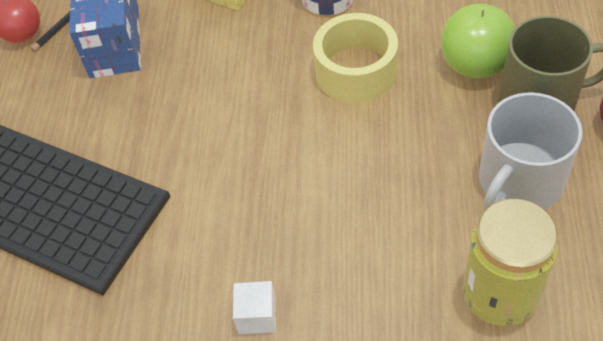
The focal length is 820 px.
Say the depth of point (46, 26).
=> 105.1 centimetres
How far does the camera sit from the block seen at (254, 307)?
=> 76.1 centimetres
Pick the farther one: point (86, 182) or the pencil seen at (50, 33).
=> the pencil seen at (50, 33)
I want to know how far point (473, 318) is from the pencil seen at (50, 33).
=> 62.9 centimetres
